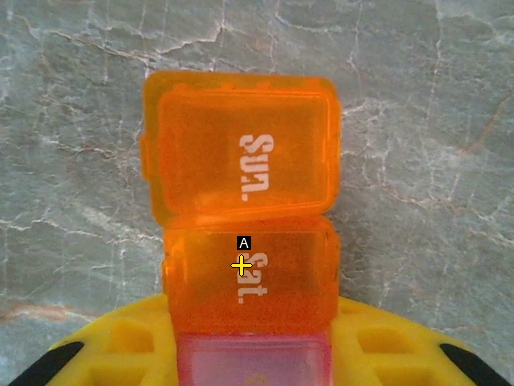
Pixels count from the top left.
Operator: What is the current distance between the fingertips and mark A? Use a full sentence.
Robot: Distance from the claw tips to mark A is estimated at 30 mm.
